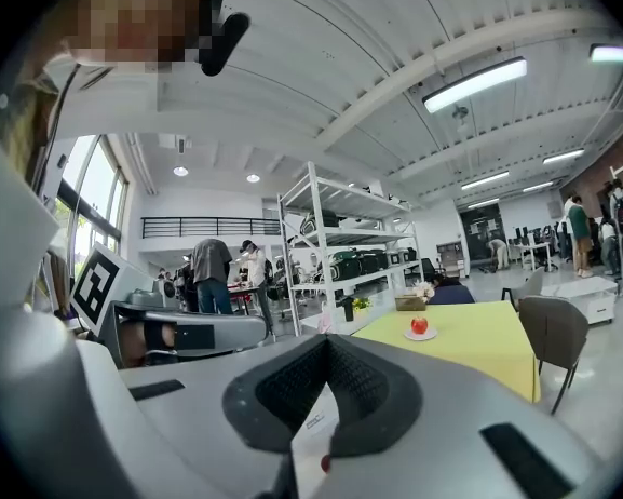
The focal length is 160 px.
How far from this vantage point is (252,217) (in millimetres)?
7292

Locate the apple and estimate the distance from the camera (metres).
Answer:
[419,325], 0.613 metres

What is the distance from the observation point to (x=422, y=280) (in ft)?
7.32

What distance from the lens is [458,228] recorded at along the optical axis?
427.5 cm

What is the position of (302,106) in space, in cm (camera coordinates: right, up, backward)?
(-12.8, 162.1, -152.7)

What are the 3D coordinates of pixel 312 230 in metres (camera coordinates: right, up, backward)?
(0.009, 0.167, -1.432)

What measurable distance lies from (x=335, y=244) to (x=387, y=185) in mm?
2292

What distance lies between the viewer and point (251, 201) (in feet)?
23.93

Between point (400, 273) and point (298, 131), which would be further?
point (400, 273)

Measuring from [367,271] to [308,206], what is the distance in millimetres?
955

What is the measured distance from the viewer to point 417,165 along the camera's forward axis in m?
2.63

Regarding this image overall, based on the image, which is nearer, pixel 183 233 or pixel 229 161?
pixel 229 161

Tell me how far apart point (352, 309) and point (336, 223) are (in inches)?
31.89

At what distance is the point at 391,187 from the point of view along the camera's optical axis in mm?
3503

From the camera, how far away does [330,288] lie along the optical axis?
111.8 centimetres

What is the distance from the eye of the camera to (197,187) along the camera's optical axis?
5892 mm

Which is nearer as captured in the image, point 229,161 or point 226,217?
point 229,161

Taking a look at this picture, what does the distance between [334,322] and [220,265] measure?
1.66 metres
